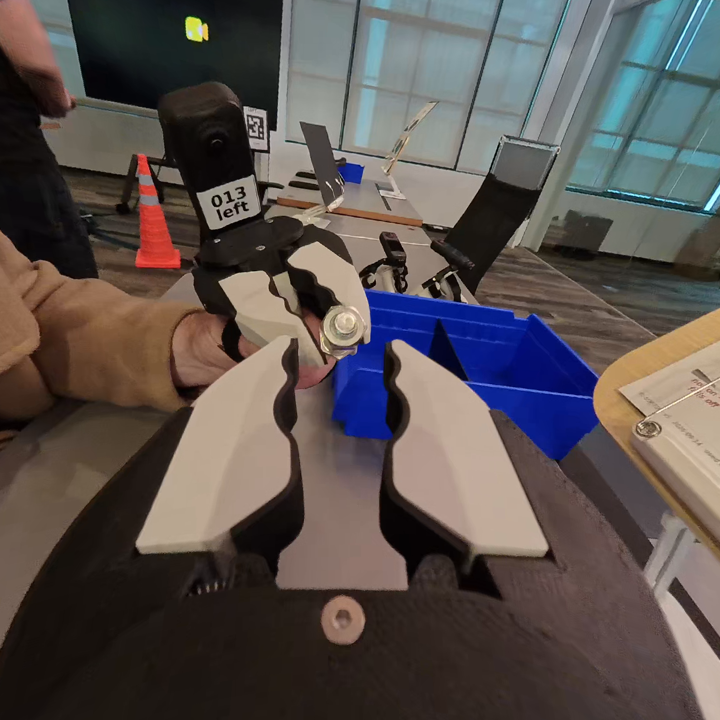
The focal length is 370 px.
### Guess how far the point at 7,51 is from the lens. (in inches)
I'd say 30.8 in.

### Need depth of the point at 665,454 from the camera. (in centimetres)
It's roughly 19.7 cm from the lens.

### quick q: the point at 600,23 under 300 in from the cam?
Yes

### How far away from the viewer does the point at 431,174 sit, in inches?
Roughly 190.3 in from the viewpoint.

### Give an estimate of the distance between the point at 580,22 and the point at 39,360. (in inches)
roughly 236.1 in

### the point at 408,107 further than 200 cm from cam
Yes

